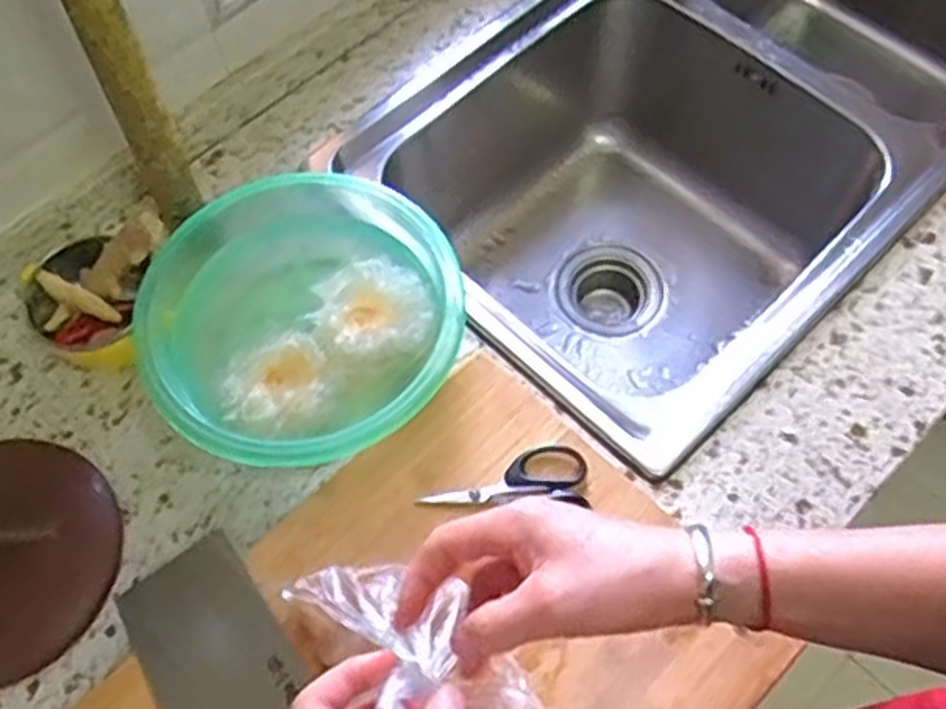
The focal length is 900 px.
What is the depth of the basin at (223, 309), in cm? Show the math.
Endpoints: (132, 320), (464, 320)
Real size: about 24.3 cm
Apparent size = 464 - 132 = 332 px
Depth = focal length * real size / apparent size = 900 * 24.3 / 332 = 65.9 cm
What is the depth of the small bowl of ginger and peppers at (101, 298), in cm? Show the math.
Endpoints: (131, 218), (131, 366)
Real size: about 11.1 cm
Apparent size = 366 - 218 = 148 px
Depth = focal length * real size / apparent size = 900 * 11.1 / 148 = 67.5 cm
